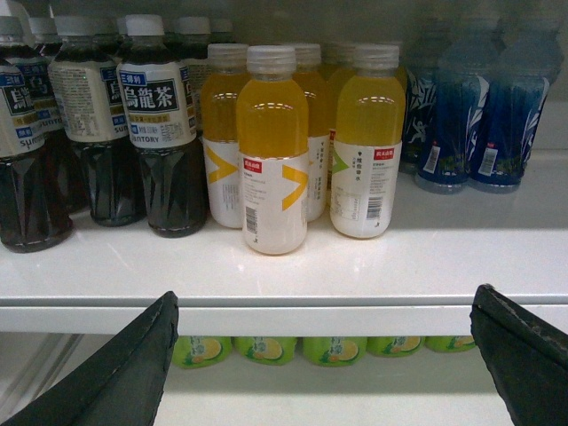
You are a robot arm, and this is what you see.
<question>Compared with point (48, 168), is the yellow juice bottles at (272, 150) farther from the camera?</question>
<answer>nope</answer>
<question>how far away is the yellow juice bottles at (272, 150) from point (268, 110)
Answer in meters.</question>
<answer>0.032 m</answer>
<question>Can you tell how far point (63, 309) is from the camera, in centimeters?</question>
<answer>30.0 cm</answer>
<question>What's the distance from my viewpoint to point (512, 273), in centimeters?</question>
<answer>33.0 cm</answer>
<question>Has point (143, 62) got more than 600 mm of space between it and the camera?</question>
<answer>nope</answer>
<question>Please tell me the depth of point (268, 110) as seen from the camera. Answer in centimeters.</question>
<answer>28.4 cm</answer>
